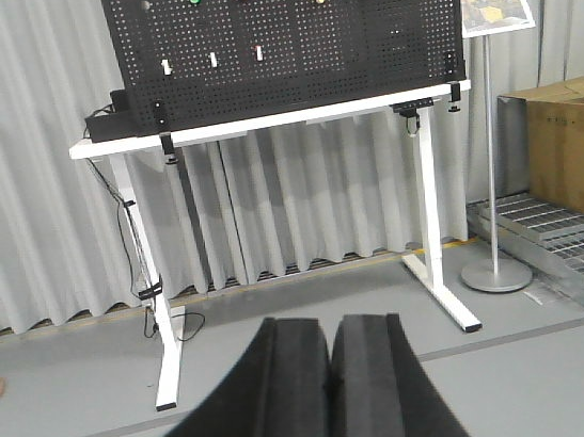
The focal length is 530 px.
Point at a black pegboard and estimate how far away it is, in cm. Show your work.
Pixel: (380, 41)
Edges: (118, 60), (460, 36)
Size in pixels = √((460 − 118)² + (60 − 36)²) = 343 px
Physical size ≈ 96.7 cm
Distance = focal length × physical size / size in pixels = 530 × 96.7 / 343 = 149.4 cm
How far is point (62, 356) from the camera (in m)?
2.01
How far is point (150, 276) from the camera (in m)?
1.78
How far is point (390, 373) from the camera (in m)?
0.09
